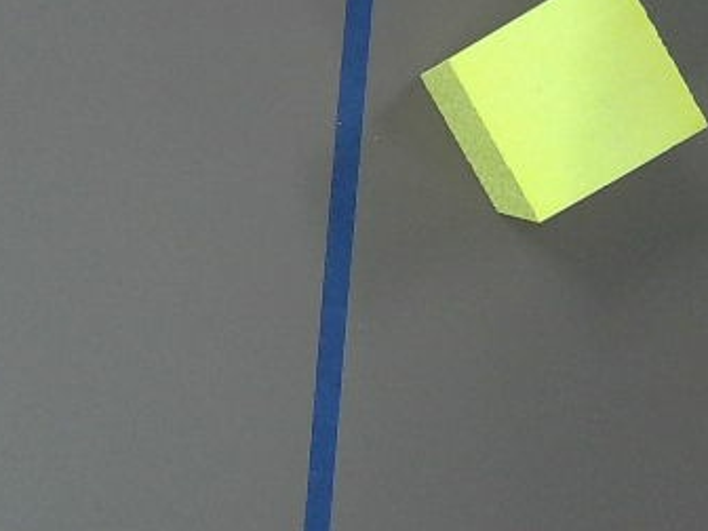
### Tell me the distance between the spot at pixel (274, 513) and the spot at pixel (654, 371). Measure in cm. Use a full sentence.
Taking depth into account, the spot at pixel (274, 513) and the spot at pixel (654, 371) are 15.4 cm apart.

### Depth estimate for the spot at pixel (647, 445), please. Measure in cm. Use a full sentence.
Judging by eye, the spot at pixel (647, 445) is 39.1 cm from the camera.

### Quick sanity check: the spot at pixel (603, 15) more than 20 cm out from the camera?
yes

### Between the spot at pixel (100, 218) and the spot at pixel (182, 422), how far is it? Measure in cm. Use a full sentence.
From the spot at pixel (182, 422) to the spot at pixel (100, 218) it is 8.4 cm.

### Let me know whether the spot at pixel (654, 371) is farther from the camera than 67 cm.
no

